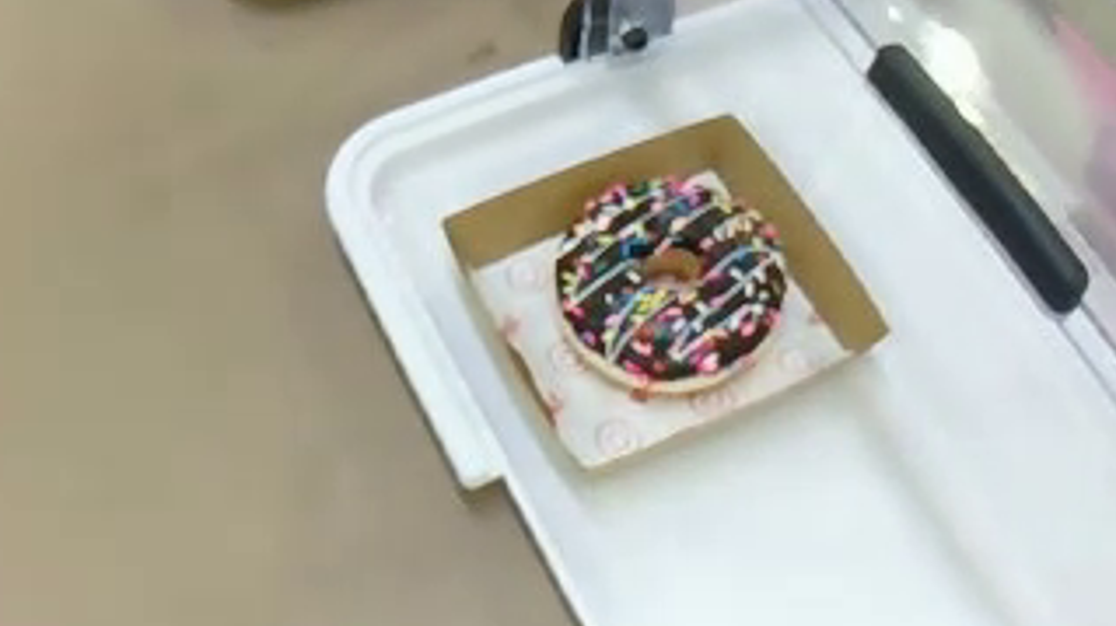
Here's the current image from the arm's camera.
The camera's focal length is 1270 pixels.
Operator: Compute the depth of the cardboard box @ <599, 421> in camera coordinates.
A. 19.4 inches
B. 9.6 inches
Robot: A
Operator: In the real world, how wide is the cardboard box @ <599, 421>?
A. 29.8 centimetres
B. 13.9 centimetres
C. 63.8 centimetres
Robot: B
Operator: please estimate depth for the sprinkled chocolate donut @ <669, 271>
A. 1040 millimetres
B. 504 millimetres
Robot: B
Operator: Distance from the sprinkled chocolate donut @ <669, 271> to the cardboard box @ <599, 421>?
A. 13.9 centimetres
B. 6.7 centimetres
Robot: B
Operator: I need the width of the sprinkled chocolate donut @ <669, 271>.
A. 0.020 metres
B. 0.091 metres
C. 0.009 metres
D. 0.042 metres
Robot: B
